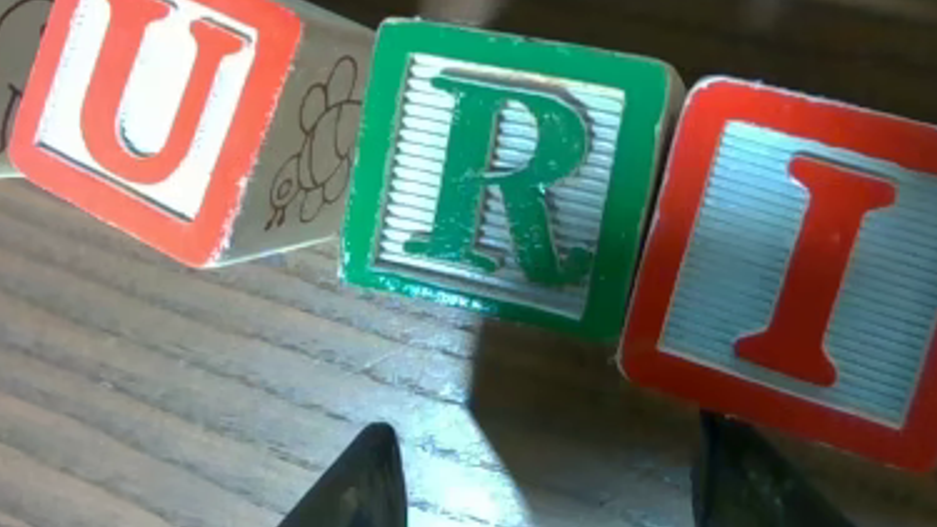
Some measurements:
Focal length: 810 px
Q1. Picture this frame reflected across its vertical center line. On which side of the cube located at (830, 243), left or right, does the block located at (515, 123) land?
A1. right

Q2. With only leftward moves allowed in the camera's view, which of the cube located at (830, 243) or the block located at (515, 123) should be moved to close the gap between them?
A2. the cube

Q3. Trimming the image from the bottom edge upward, which of the cube located at (830, 243) or the block located at (515, 123) stays visible longer?
A3. the block

